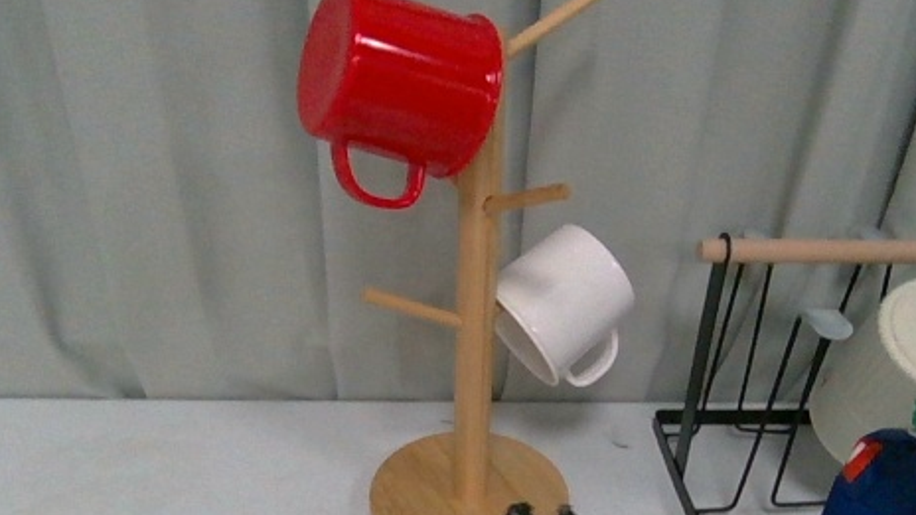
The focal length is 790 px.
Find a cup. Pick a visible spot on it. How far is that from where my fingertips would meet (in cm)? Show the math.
Where the fingertips would meet: pixel (523, 511), depth ≈ 10.2 cm
Cup: pixel (399, 81), depth ≈ 32.5 cm
Ahead = object depth - fingertip depth = 32.5 - 10.2 = 22.3 cm
Right of the fingertips ≈ -3.1 cm
Down from the fingertips ≈ -13.0 cm
Total distance = √(ahead² + right² + down²) = √(22.3² + (-3.1)² + (-13.0)²) = 26.0 cm
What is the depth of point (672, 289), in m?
0.533
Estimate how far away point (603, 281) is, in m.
0.438
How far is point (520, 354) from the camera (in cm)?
48.1
